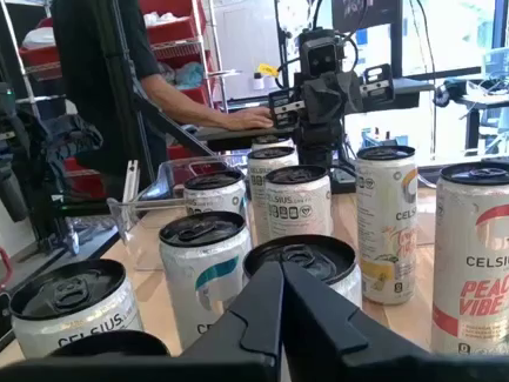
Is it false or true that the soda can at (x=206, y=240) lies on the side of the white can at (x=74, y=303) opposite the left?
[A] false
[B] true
[B] true
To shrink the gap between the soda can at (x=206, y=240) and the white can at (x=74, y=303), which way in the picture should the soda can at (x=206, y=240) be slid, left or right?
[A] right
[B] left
[B] left
